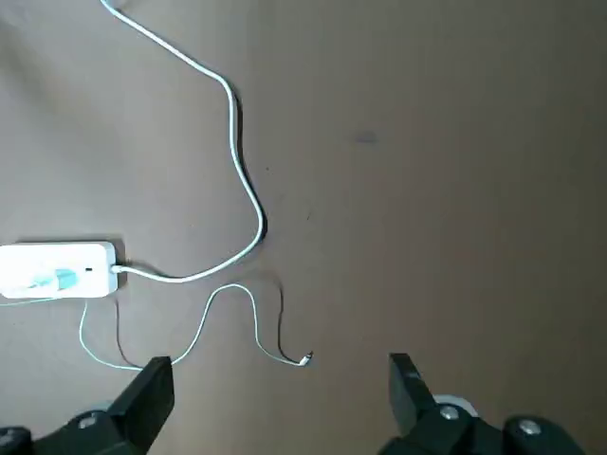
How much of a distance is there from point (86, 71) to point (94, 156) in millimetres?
133

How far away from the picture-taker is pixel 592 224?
0.58 metres

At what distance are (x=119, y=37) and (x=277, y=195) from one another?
0.35 meters

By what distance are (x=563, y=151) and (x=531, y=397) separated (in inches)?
16.16

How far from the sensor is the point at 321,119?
57.5 centimetres

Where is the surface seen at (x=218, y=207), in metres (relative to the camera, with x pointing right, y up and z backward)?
(-0.139, 0.036, -0.595)

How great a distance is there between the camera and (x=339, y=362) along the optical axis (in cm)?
62.0

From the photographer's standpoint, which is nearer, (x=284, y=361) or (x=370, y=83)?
(x=370, y=83)

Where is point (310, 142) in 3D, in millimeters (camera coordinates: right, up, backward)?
(9, 136, -580)

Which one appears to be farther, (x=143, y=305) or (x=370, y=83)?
(x=143, y=305)

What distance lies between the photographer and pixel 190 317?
618mm

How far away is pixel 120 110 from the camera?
1.909 feet

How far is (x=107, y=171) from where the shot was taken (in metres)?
0.59

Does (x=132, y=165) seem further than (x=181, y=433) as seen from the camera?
No

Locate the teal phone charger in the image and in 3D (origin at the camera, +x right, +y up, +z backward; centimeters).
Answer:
[56, 279], at (-39.9, -8.1, -58.5)

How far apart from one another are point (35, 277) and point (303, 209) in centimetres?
44.7

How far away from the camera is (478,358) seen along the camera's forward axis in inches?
24.06

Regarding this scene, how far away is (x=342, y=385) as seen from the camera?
2.048 feet
